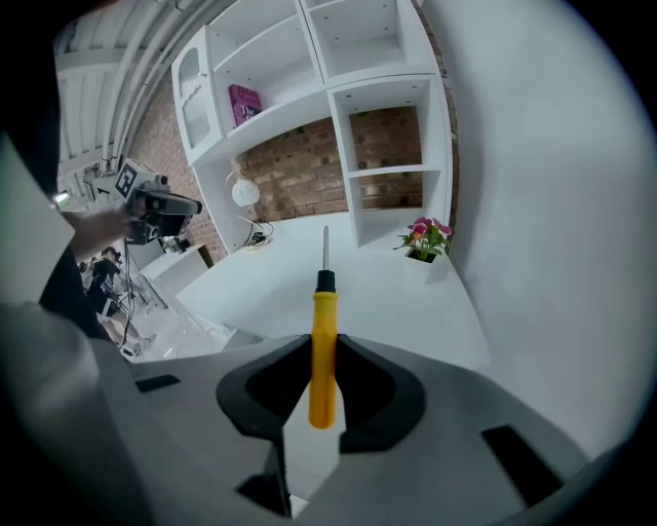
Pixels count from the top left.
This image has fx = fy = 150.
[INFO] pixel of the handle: [323, 340]
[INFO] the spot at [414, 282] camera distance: 0.356 m
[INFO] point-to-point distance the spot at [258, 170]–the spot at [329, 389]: 1.042 m
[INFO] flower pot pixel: [426, 239]
